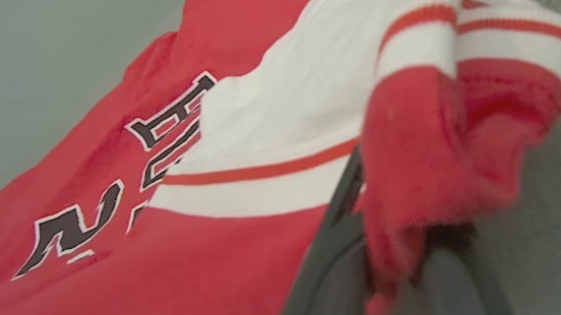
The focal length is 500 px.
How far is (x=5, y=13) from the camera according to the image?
0.715 metres

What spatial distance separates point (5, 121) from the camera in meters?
0.858

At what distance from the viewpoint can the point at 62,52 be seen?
30.17 inches

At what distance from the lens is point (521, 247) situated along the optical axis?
115 mm

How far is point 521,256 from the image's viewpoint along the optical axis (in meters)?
0.114
